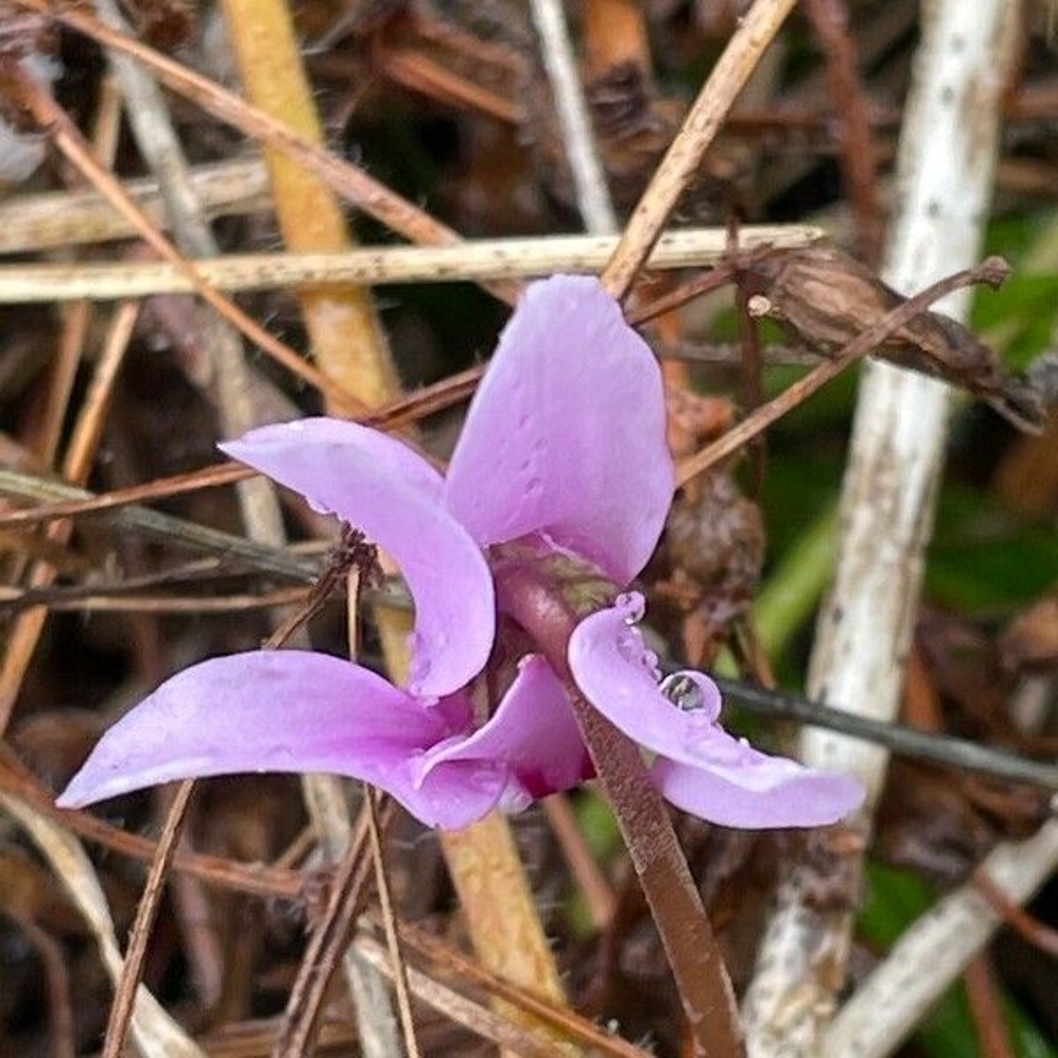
Query: How much is the distance from the flower stem at (635, 819) to the spot at (447, 581), in centimetres? Just the number.
Result: 1.1
Query: Tell which is farther away: the dried seed pod or the cyclamen flower at (447, 538).
Result: dried seed pod
Query: Length of the straight line joining the dried seed pod at (857, 304) and the cyclamen flower at (447, 538), in centimetres? Just the number.
Result: 3.2
Query: Estimate the camera's range to the spot at (1023, 826). Measure in centimetres. Just the number.
Result: 13.4
Query: closest to cam between the reflexed petal at (288, 732) and the brown branch at (838, 364)?
Result: reflexed petal
Query: Range to the flower stem, in centimetres? Just the number.
Result: 9.5
